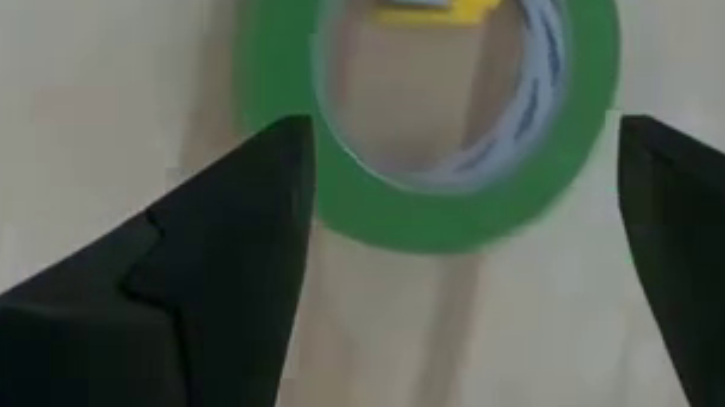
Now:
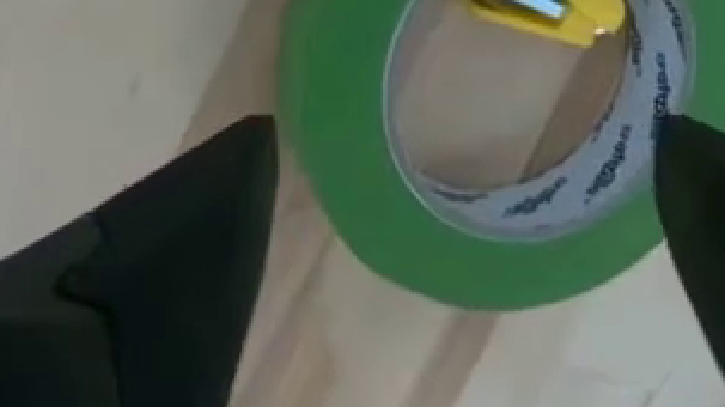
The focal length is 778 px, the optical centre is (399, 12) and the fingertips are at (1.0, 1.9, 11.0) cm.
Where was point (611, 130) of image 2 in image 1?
[525, 87]
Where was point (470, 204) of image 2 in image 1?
[426, 172]
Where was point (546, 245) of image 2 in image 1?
[493, 186]
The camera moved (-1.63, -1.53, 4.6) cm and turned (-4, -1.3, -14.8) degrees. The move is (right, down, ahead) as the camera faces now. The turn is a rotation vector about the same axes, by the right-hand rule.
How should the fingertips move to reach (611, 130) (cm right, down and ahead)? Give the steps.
In image 1: (525, 87)
Lens distortion: small
Without the rotation = (525, 87) rotated by (4, 1.3, 14.8) degrees = (526, 65)
Shift in x = 526 - 611 = -85 px
Pixels from centre = 526 - 399 = 127 px
Depth = (focal length × move right - pixels from centre × move ahead) / shift = (778 × (-1.63) - 127 × 4.6) / (-85) = (-1268.14 - 584.2) / (-85) = -1852.34 / (-85) = 21.8 cm
Right of the camera = (x - centre x) × depth / focal length = (611 - 399) × 21.8 / 778 = 5.9 cm
Down from the camera = (y - centre y) × depth / focal length = (130 - 12) × 21.8 / 778 = 3.3 cm
Offset = (right, down, depth) - fingertips = (5.9, 3.3, 21.8) - (1.0, 1.9, 11.0) = (4.9, 1.4, 10.8) cm
Would the fingertips close on that exact spot? no
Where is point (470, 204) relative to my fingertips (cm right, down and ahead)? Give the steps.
In image 1: (426, 172)
Lens distortion: small
Without the rotation = (426, 172) rotated by (4, 1.3, 14.8) degrees = (409, 121)
Shift in y = 121 - 204 = -83 px
Pixels from centre = 121 - 12 = 109 px
Depth = (focal length × move down - pixels from centre × move ahead) / shift = (778 × (-1.53) - 109 × 4.6) / (-83) = (-1190.34 - 501.4) / (-83) = -1691.74 / (-83) = 20.4 cm
Right of the camera = (x - centre x) × depth / focal length = (470 - 399) × 20.4 / 778 = 1.9 cm
Down from the camera = (y - centre y) × depth / focal length = (204 - 12) × 20.4 / 778 = 5.0 cm
Offset = (right, down, depth) - fingertips = (1.9, 5.0, 20.4) - (1.0, 1.9, 11.0) = (0.9, 3.1, 9.4) cm
Would the fingertips close on that exact spot? no
